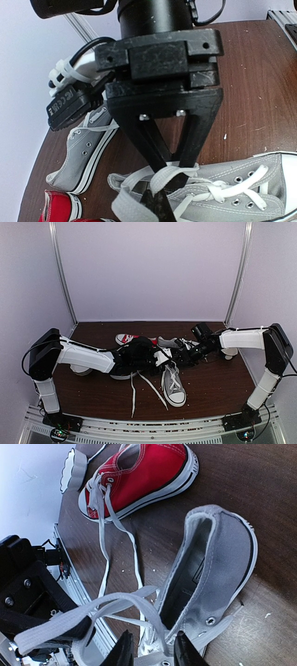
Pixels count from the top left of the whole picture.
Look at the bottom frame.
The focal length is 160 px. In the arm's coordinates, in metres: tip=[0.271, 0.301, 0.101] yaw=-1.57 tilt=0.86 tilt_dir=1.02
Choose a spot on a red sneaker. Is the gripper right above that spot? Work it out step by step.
Red sneaker: pixel (144, 476)
Spot straight below the gripper: (176, 625)
Offset right in the picture ≈ -0.049 m
Offset up in the picture ≈ 0.137 m
Picture right, in the arm's axes = (cos(yaw), sin(yaw)) = (cos(-1.57), sin(-1.57)) = (0.001, -1.000)
Picture up, in the arm's axes = (-sin(yaw), cos(yaw)) = (1.000, 0.001)
Move = offset right × picture right + offset up × picture up = -0.049 × (0.001, -1.000) + 0.137 × (1.000, 0.001) = (0.137, 0.049) m
Target = tip + move = (0.271, 0.301) + (0.137, 0.049) = (0.408, 0.350) m
Distance to move = √(0.137² + 0.049²) = 0.145 m
Lined up (within 0.02 m)? 0.145 ≥ 0.02, so no
